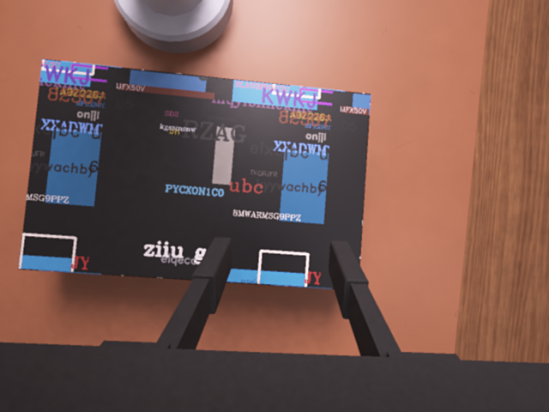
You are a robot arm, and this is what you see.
(1) Please compute the straight-line distance between the point at 3,138 and the box seen at 192,175. In m, please.
Solution: 0.16 m
(2) which is nearer, the point at 517,57 or the box seen at 192,175
Solution: the box seen at 192,175
(3) From where this photo was taken, how far away is the point at 351,232? In m, please.
Solution: 0.21 m
(4) Assess if the point at 34,213 is at a larger distance from the camera than the point at 538,322. (yes/no)
Solution: no
(5) what depth is the point at 3,138 at
In m, please.
Solution: 0.24 m
(6) The point at 80,156 and the point at 190,65: which is further from the camera?
Solution: the point at 190,65
(7) distance from the point at 190,65 to the point at 517,57? In m, please.
Solution: 1.36 m
